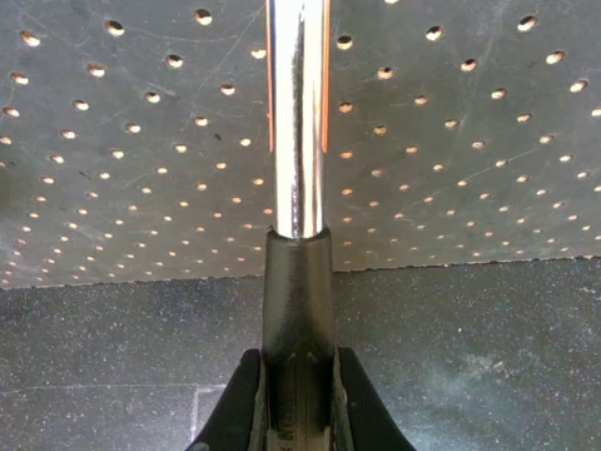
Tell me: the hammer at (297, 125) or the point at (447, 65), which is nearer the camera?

The hammer at (297, 125).

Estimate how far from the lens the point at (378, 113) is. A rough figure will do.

145 mm.

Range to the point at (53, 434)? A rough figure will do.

254 mm.

